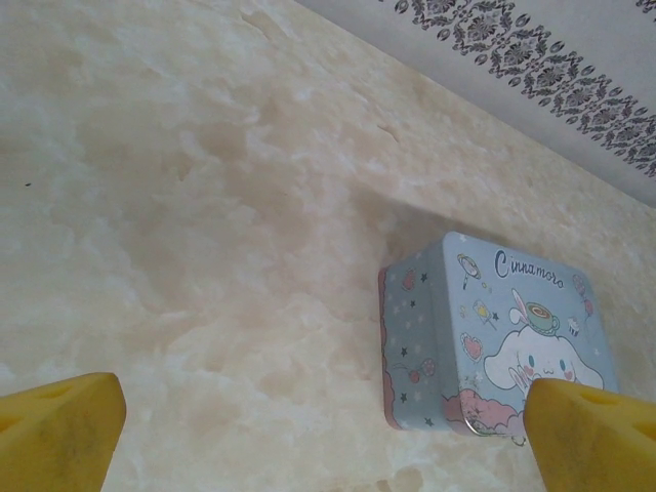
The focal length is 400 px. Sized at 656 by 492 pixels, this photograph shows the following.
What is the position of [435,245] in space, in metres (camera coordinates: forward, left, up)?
(0.276, -0.078, 0.003)

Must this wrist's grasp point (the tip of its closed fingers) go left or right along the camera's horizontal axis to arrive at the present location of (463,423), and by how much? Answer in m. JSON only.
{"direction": "right", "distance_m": 0.080}

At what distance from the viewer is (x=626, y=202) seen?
25.61 inches

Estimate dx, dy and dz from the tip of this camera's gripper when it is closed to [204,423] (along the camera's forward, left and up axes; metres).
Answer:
(0.133, 0.067, -0.064)

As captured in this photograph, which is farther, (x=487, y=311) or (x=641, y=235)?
(x=641, y=235)

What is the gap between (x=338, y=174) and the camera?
34.8 centimetres

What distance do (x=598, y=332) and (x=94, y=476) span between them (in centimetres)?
36.2

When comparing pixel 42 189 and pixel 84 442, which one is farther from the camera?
pixel 42 189

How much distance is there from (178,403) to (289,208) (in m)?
0.155

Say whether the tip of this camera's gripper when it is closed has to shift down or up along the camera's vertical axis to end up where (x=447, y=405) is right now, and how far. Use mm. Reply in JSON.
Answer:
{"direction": "down", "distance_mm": 57}

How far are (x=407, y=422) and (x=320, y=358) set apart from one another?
0.237 feet

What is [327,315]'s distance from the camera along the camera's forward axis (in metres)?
0.293

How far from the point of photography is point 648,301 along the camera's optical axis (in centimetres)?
56.1

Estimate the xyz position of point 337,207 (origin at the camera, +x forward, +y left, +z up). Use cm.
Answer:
(33.4, -1.4, 3.5)

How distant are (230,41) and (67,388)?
1.091 ft

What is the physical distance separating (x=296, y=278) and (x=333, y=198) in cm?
8.3

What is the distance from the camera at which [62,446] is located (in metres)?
0.074

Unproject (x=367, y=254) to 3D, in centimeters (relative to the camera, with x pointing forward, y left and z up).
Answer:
(33.2, -3.8, -0.4)

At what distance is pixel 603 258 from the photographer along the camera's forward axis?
0.539 metres

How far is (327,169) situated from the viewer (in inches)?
13.54

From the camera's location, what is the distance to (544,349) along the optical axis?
0.282 meters

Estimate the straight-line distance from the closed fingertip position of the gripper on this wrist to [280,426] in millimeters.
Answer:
173

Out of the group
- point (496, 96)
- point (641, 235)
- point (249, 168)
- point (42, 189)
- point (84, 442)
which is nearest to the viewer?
point (84, 442)

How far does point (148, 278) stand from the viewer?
240 millimetres

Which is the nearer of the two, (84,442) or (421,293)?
(84,442)

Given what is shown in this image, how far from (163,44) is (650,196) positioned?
77.7 cm

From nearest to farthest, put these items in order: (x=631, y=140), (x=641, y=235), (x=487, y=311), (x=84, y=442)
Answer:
(x=84, y=442) → (x=487, y=311) → (x=631, y=140) → (x=641, y=235)
